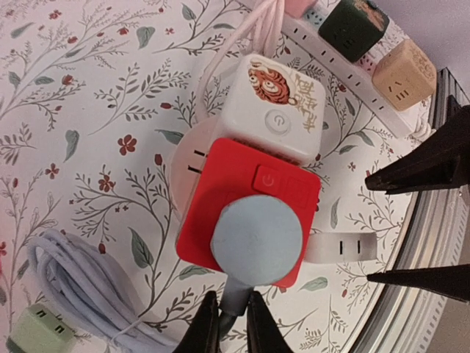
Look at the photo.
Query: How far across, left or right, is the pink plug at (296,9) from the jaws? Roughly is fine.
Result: 7 cm right
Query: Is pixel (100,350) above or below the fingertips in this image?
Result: below
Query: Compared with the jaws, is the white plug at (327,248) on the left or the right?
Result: right
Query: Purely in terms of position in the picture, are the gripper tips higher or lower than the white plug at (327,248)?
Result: lower
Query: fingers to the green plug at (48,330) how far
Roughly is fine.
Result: approximately 14 cm
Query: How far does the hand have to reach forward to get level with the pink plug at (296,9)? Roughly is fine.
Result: approximately 23 cm
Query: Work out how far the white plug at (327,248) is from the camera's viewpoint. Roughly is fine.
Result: approximately 12 cm
